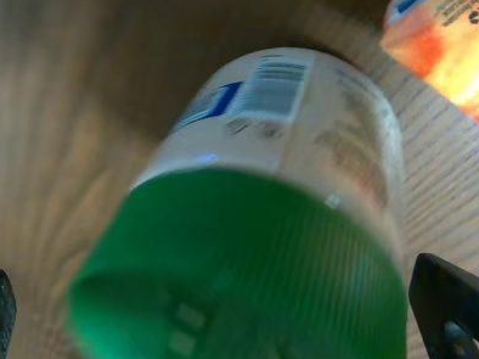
Hey, is the green cap near column 231, row 276 more than 1.9 cm away from the gripper's fingertips if you measure in a straight line? (Y/N)

Y

Determine whether the gripper lies to the right or left of the white bottle near column 304, row 132 in image coordinates.

left

With the white bottle near column 304, row 132 as the reference, is the green cap near column 231, row 276 down or up on screen?

down

